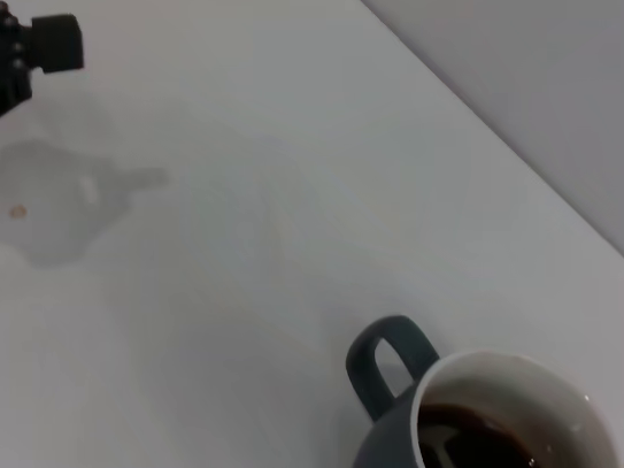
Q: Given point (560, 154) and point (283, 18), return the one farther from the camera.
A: point (283, 18)
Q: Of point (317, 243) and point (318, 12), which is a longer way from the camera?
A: point (318, 12)
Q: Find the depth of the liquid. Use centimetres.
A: 29.6
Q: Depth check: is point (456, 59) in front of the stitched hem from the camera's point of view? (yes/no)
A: not in the image
